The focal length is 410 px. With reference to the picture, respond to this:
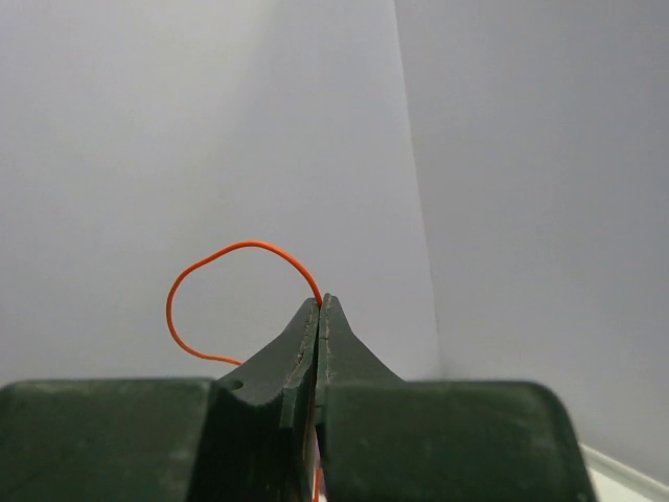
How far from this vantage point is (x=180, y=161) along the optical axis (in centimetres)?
63.9

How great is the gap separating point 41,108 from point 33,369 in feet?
1.172

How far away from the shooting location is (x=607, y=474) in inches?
25.22

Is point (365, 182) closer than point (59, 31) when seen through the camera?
No

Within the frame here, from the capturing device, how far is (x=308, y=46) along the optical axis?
2.403ft

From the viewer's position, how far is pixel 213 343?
27.21 inches

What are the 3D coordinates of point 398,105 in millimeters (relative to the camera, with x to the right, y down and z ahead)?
(127, -305, 844)

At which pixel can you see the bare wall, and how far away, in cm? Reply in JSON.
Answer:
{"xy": [502, 157], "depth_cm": 68.8}

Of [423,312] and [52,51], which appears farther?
[423,312]

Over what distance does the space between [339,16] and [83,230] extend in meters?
0.574

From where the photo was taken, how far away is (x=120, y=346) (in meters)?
0.624

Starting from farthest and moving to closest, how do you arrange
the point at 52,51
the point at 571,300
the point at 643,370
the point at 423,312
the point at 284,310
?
the point at 423,312 → the point at 284,310 → the point at 571,300 → the point at 643,370 → the point at 52,51

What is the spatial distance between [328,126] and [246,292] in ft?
1.112

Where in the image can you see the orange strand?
(206, 260)

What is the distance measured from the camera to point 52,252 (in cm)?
56.5

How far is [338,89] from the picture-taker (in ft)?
2.526

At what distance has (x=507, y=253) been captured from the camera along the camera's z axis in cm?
73.3

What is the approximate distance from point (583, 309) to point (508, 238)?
0.163m

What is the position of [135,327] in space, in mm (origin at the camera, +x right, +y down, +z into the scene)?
(-310, 114, 632)
